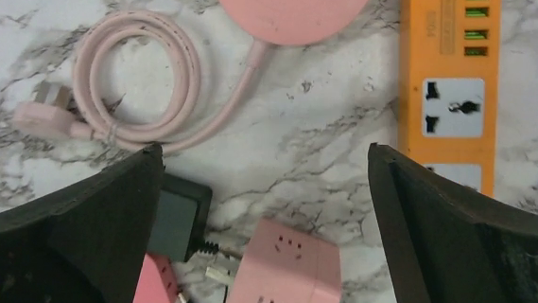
Which way does the orange power strip travel if it's shoved inward, toward the photo's middle, left or right? Left.
If the next step is grabbing the orange power strip, which way, right or left in the camera image, should the gripper head? Right.
